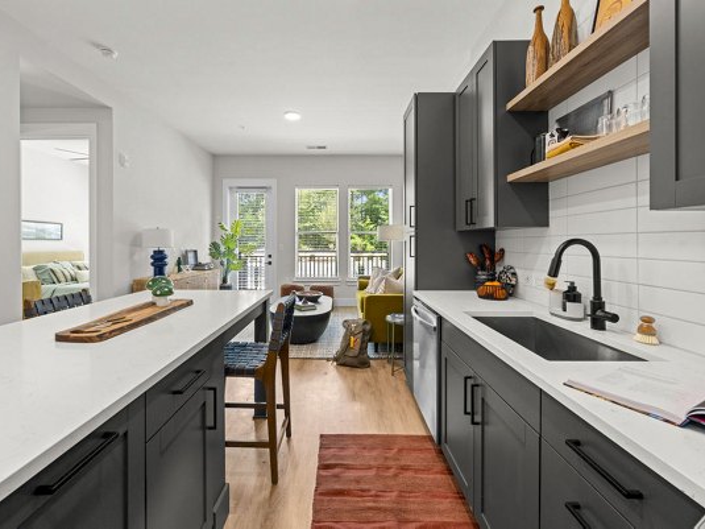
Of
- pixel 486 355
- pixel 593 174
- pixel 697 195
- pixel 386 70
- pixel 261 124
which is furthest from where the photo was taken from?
pixel 261 124

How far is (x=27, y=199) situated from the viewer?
6.47 meters

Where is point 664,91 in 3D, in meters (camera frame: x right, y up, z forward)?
(0.74, 0.41, 0.97)

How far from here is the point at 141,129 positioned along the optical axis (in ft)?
15.8

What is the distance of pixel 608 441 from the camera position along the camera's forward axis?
0.80 meters

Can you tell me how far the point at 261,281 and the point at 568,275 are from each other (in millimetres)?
6405

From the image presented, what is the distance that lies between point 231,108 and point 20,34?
7.25 ft

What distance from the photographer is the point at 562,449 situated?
0.97m

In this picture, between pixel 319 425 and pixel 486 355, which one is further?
pixel 319 425

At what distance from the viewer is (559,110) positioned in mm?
2075

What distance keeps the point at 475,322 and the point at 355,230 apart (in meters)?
6.01

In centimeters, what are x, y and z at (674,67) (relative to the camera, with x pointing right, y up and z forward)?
(75, 46, 94)

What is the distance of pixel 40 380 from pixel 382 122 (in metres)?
5.26

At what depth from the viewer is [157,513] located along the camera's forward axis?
1.06 m

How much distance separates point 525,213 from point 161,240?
3941mm

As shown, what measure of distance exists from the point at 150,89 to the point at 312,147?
3.00 meters

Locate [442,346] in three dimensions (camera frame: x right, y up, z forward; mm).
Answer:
(491, -450, 2197)

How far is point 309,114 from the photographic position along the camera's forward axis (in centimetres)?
514

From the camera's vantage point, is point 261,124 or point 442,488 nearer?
point 442,488

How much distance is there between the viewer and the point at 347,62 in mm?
3688

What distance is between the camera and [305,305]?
493 centimetres

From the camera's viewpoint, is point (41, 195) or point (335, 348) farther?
point (41, 195)

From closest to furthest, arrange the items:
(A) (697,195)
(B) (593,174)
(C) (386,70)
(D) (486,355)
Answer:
1. (A) (697,195)
2. (D) (486,355)
3. (B) (593,174)
4. (C) (386,70)
